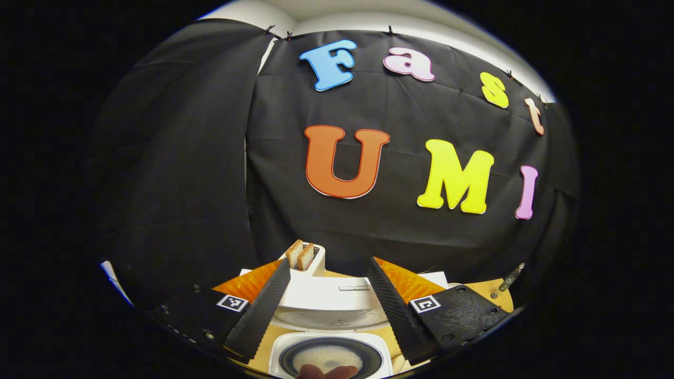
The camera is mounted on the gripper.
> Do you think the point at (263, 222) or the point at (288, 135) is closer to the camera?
The point at (288, 135)
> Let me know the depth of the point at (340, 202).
612 millimetres
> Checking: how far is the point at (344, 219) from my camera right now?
616 millimetres
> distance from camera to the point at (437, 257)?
562 millimetres
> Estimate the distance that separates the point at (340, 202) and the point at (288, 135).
354 millimetres
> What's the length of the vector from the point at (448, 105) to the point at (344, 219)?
643 millimetres
